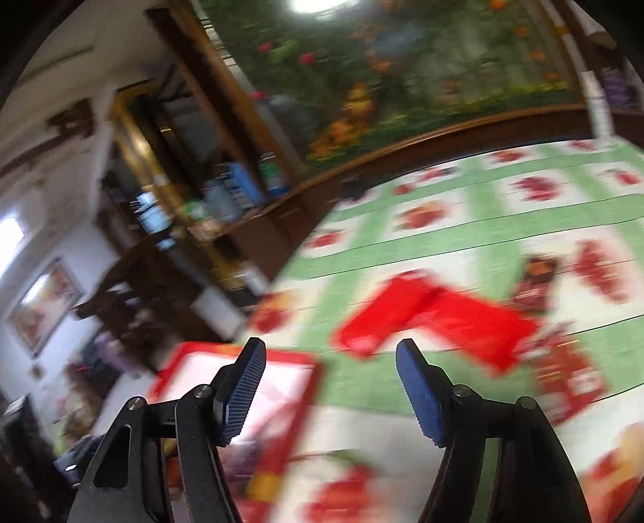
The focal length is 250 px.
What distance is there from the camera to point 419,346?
19.2 centimetres

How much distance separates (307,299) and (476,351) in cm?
23.7

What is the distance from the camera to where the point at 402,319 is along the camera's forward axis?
0.690 feet

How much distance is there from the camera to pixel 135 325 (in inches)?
90.41

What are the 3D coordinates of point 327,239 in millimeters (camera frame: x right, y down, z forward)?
(-1, -72, 471)

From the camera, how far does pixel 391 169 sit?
1.13m

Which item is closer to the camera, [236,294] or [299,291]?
[299,291]

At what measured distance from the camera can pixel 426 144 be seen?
98.1 cm

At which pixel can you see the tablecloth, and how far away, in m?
(463, 225), 0.285 m

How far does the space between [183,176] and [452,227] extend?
2194 mm

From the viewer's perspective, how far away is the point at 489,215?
0.27 metres

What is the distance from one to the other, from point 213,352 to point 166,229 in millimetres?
569

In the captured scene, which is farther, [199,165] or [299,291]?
[199,165]

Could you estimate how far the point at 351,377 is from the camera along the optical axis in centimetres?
20.3

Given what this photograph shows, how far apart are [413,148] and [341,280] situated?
1.00 meters

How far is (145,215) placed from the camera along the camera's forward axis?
10.193 feet

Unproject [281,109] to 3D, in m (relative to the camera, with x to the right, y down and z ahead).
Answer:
(-0.272, -0.964, 1.167)

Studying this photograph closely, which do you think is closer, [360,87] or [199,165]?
[360,87]
